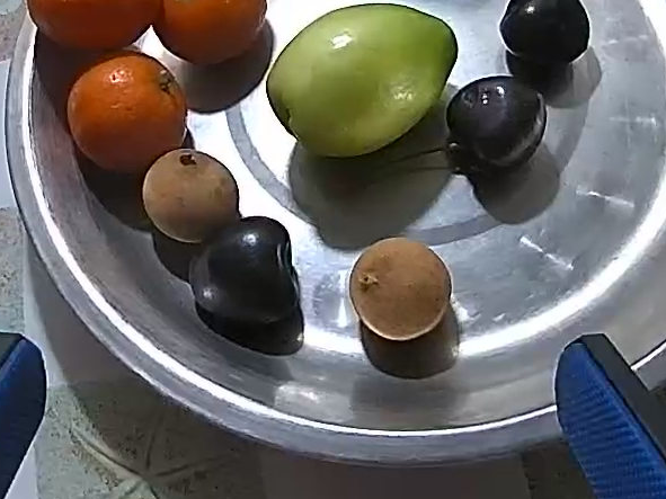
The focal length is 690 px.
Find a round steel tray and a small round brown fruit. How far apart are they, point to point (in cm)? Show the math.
Round steel tray: pixel (646, 214), depth: about 17.6 cm
Small round brown fruit: pixel (396, 281), depth: about 16.3 cm
Difference across the image: about 7.6 cm
Depth difference = 17.6 - 16.3 = 1.3 cm
Straight-line distance = sqrt(difference across the image^2 + depth difference^2) = sqrt(7.6^2 + 1.3^2) = 7.7 cm
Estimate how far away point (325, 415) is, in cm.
14.6
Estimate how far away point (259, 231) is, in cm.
17.5
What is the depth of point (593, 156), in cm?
18.9
